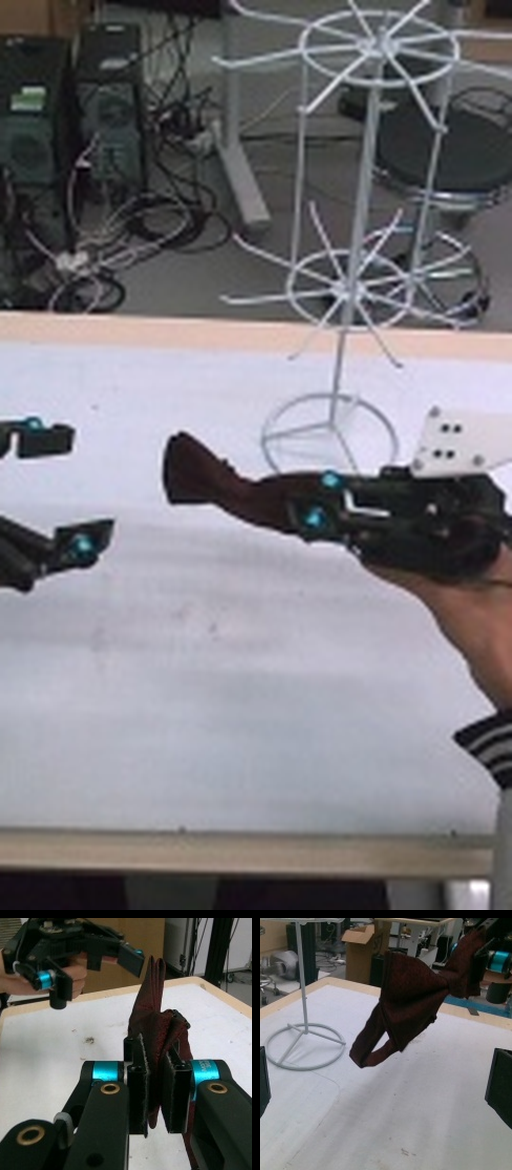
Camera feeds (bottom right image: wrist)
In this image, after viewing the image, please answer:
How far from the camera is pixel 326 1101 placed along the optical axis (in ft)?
0.951

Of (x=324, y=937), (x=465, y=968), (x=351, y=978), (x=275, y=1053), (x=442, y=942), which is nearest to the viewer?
(x=465, y=968)

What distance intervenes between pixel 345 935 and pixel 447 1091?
2149 millimetres

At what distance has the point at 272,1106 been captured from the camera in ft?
0.879

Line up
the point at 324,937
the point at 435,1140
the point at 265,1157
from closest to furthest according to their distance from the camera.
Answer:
the point at 265,1157 < the point at 435,1140 < the point at 324,937

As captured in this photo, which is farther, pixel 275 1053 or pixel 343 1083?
pixel 275 1053

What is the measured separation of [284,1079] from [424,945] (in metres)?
2.696

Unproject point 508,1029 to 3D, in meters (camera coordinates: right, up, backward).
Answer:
(0.267, 0.032, -0.544)

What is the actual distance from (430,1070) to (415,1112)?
0.311 feet

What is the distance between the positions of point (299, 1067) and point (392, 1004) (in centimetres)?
23.6

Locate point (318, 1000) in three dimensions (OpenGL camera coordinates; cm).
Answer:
(-16.5, 10.6, -53.6)

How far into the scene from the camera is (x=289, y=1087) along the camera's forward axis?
298 millimetres

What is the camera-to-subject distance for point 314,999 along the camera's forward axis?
536mm

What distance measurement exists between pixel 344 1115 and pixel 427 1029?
10.84 inches

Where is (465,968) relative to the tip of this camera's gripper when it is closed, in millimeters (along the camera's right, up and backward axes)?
(64, 63, -68)

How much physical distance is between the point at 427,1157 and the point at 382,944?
2.461m

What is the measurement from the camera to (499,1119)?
1.038 feet

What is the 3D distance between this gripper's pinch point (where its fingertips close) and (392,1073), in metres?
0.245

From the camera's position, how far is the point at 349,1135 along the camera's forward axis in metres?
0.255

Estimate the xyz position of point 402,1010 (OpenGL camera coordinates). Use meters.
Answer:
(0.010, 0.021, -0.146)

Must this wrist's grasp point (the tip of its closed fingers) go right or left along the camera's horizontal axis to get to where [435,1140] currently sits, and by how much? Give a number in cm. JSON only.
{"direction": "right", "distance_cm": 6.2}

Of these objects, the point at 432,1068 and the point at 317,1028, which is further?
the point at 317,1028

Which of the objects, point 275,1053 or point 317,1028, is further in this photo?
point 317,1028

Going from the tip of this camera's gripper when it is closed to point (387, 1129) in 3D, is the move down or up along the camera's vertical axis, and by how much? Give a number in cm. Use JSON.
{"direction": "down", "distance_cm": 9.5}

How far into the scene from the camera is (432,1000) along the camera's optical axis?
0.156m

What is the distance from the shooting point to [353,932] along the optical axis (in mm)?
2142

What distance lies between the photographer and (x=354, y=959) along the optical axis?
87.80 inches
